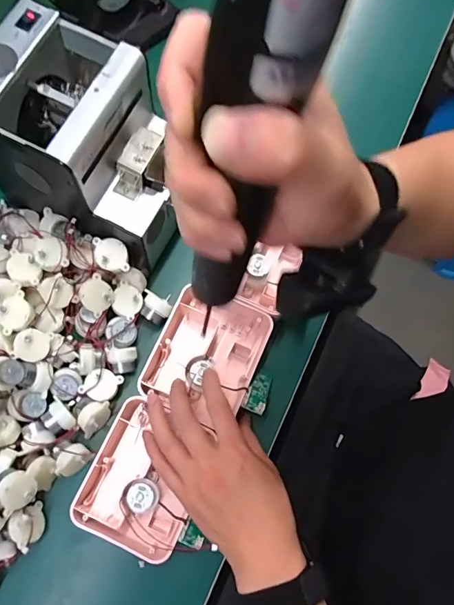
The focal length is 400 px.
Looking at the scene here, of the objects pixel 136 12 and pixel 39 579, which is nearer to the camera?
pixel 39 579

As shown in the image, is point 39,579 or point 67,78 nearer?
point 39,579

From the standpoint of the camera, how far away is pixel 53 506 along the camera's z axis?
37.0 cm

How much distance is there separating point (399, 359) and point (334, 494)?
0.226 m

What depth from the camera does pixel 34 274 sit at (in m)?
0.388

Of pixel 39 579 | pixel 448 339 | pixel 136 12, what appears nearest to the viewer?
pixel 39 579

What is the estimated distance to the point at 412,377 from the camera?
1.721ft

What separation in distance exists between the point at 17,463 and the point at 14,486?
3.9 centimetres

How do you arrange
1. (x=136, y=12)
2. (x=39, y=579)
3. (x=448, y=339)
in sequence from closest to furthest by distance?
(x=39, y=579) < (x=136, y=12) < (x=448, y=339)

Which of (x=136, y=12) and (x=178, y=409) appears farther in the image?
(x=136, y=12)

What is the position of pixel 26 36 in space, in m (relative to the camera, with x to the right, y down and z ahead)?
(-0.170, -0.214, 0.365)

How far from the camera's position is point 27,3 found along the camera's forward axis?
0.374 m

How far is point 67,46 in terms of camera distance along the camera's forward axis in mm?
393

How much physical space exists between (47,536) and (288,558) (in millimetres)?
238

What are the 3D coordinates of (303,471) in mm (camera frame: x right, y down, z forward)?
(82, 192, 425)

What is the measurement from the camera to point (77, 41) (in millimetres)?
385

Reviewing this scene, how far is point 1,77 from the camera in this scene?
34.6cm

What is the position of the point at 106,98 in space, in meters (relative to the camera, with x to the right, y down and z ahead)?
(-0.102, -0.162, 0.359)

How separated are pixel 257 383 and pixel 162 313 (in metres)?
0.121

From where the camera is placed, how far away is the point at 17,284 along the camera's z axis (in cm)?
38.6

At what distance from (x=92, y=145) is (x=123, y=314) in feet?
0.512

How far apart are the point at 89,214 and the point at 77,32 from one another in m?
0.149

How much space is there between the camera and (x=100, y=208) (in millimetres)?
390
